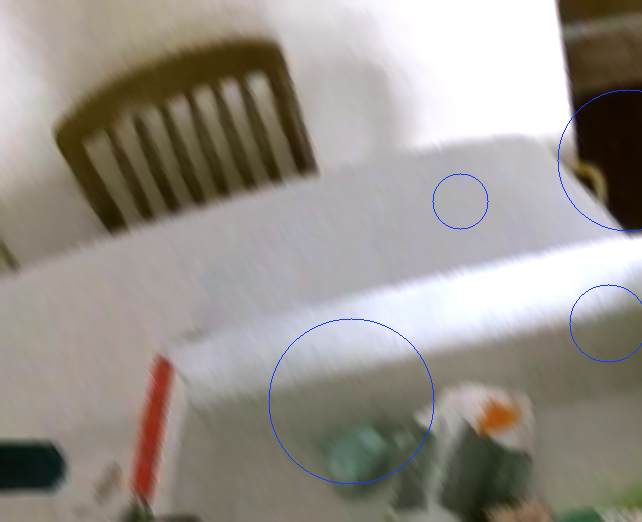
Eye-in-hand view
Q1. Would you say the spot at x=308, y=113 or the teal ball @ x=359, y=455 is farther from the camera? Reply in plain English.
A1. The spot at x=308, y=113.

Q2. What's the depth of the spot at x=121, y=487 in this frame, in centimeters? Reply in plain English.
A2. Estimated at 43.2 cm.

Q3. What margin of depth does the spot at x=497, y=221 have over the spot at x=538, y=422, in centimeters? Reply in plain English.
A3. Depth difference is 17.8 cm.

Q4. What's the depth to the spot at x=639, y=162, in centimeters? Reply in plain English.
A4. Roughly 182.7 cm.

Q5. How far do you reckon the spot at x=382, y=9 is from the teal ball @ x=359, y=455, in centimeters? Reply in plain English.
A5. 105.2 cm

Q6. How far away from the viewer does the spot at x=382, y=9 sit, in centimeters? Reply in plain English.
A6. The depth is 124.5 cm.

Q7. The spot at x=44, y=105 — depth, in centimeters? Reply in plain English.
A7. Approximately 125.7 cm.

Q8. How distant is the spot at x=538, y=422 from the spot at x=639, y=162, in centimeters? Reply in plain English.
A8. Looks like 169.8 cm.

